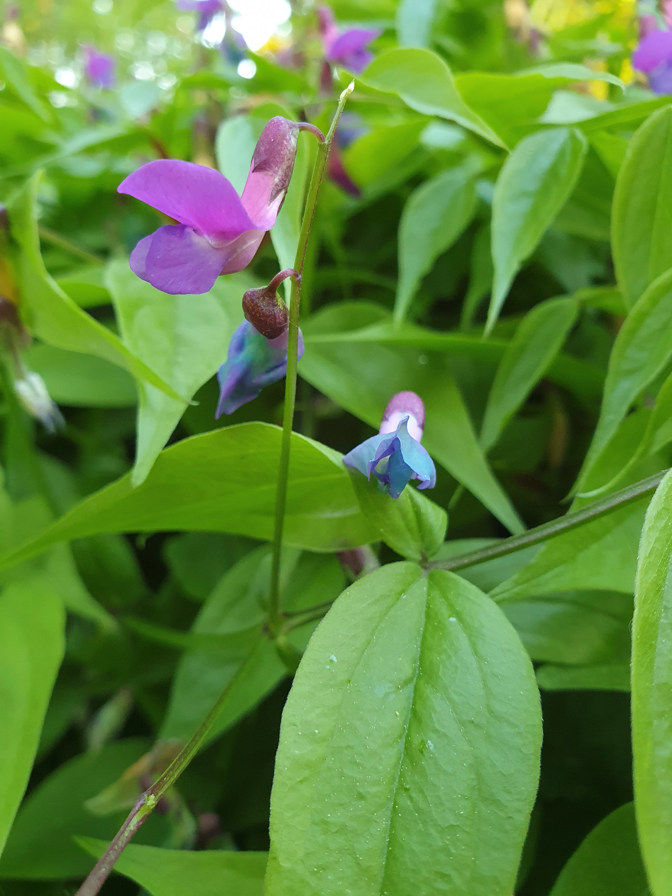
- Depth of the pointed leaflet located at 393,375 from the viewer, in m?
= 0.150
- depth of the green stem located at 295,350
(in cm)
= 9.8
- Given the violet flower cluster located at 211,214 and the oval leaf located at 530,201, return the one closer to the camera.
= violet flower cluster
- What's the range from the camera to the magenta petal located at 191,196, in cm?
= 9.3
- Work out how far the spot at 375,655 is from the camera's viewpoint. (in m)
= 0.094
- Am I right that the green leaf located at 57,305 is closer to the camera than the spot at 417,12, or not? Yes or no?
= Yes
